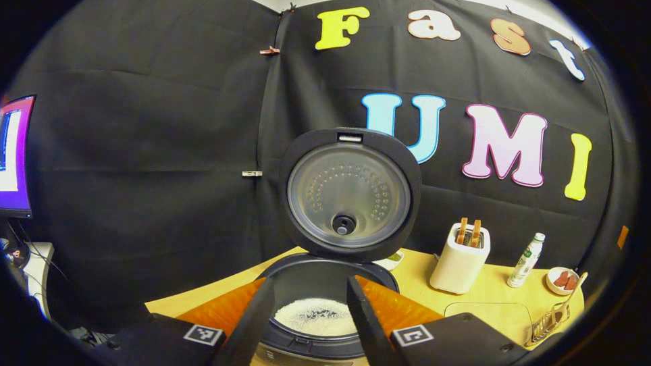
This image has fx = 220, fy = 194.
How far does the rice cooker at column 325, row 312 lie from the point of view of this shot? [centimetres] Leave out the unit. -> 34
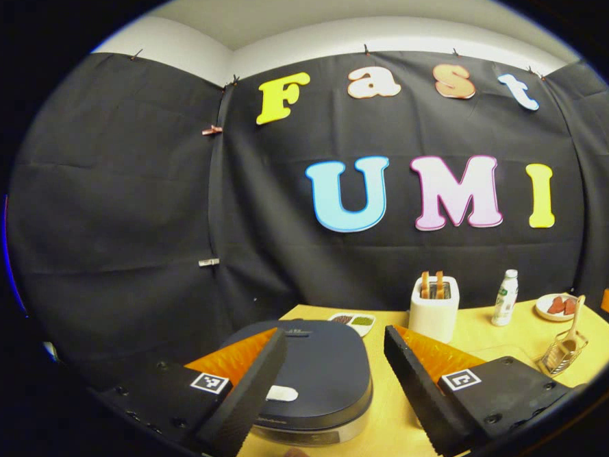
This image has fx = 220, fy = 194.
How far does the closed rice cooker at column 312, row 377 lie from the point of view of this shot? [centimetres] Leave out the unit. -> 21
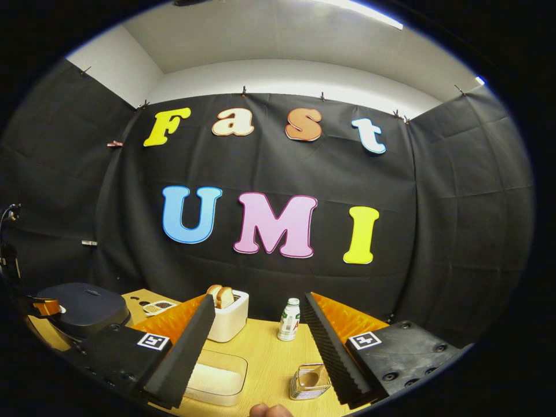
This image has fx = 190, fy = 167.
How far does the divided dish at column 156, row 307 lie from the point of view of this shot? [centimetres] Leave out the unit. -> 54
